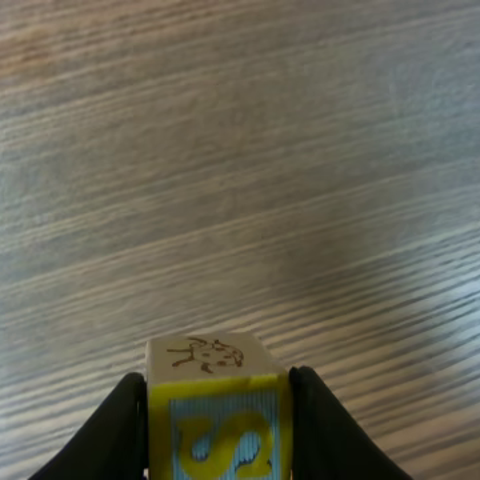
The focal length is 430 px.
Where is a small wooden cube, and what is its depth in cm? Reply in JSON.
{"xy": [220, 395], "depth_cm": 8.2}
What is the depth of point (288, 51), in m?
0.177
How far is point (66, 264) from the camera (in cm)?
18.8
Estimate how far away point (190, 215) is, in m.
0.189
